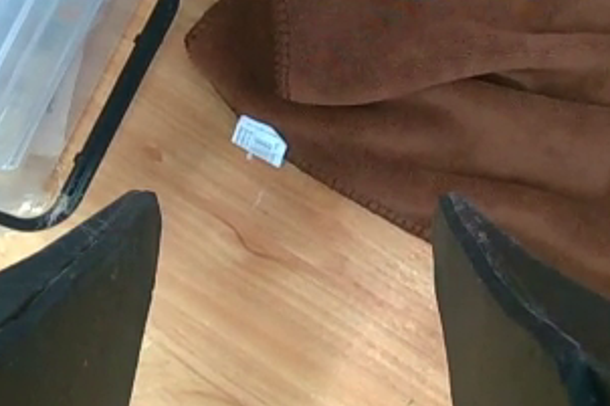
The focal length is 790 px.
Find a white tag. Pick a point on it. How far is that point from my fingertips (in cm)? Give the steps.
Where the fingertips would meet: at (293, 213), depth ≈ 14.9 cm
White tag: at (259, 140), depth ≈ 34.4 cm
Ahead = object depth - fingertip depth = 34.4 - 14.9 = 19.5 cm
Right of the fingertips ≈ -2.3 cm
Down from the fingertips ≈ -0.6 cm
Total distance = √(ahead² + right² + down²) = √(19.5² + (-2.3)² + (-0.6)²) = 19.6 cm
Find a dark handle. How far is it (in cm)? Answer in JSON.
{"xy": [156, 29], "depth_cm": 28.2}
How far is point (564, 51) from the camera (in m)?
0.321
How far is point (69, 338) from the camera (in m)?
0.100
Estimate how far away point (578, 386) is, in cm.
6.6
